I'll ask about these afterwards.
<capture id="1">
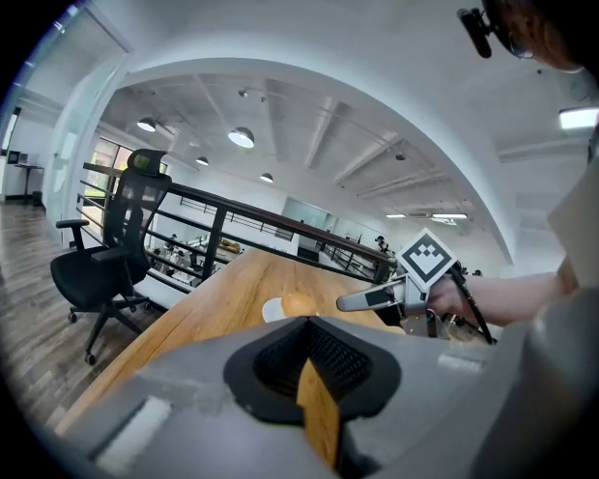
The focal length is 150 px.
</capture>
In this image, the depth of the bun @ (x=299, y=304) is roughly 30 centimeters.
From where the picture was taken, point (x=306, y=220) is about 641 centimeters away.
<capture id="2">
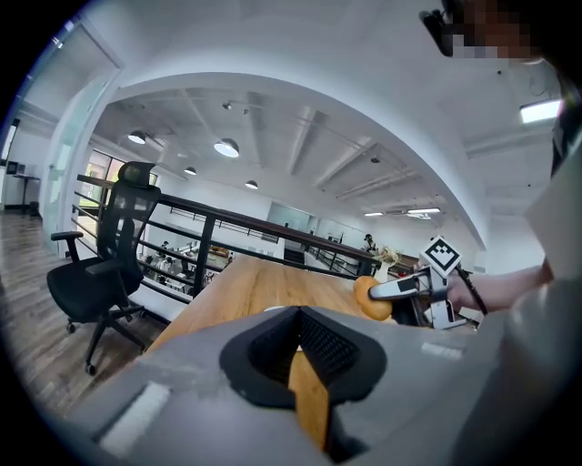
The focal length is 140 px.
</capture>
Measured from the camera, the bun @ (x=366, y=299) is 22 centimeters away.
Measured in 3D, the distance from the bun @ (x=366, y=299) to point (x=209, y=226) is 98 centimeters.
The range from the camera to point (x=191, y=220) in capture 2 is 559 centimeters.
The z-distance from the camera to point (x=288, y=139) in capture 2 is 373 centimeters.
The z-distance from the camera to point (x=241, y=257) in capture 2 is 75 centimeters.
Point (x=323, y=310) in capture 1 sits 42 centimeters from the camera.
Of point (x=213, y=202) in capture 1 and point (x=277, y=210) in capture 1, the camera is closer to point (x=213, y=202) in capture 1.
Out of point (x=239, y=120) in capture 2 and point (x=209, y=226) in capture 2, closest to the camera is point (x=209, y=226) in capture 2.
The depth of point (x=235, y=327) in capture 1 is 25 centimeters.
